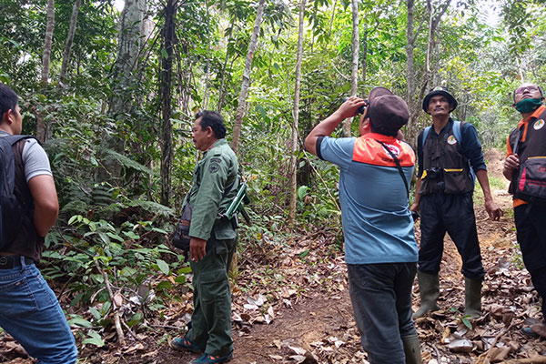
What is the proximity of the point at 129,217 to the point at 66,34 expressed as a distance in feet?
15.0

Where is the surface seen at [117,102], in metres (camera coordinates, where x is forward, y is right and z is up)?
(5.77, -2.51, 1.29)

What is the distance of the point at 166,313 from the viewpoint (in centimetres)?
406

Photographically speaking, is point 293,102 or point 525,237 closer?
point 525,237

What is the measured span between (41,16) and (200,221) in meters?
6.96

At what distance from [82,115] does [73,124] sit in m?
0.17

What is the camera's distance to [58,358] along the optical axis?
2070 mm

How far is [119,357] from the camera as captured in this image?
3199 millimetres

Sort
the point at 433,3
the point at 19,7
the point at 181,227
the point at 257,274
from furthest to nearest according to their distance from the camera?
the point at 433,3 → the point at 19,7 → the point at 257,274 → the point at 181,227

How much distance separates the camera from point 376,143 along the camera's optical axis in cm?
228

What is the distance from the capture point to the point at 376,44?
1141cm

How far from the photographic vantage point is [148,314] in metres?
3.90

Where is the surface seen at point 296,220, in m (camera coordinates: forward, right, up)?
(7.38, 0.48, -0.80)

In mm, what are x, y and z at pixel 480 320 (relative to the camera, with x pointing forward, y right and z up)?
(3447, 2008, -1340)

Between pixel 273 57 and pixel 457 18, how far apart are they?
9.25 m

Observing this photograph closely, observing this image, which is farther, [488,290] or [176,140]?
[176,140]

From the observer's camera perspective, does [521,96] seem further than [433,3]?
No

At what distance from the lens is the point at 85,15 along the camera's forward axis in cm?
693

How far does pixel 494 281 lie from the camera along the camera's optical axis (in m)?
4.46

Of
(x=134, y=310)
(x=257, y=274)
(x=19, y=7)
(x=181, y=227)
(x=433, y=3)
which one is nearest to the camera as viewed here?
(x=181, y=227)

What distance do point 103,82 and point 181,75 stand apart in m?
1.19

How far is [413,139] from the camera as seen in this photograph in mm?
8469

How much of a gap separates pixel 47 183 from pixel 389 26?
1138cm
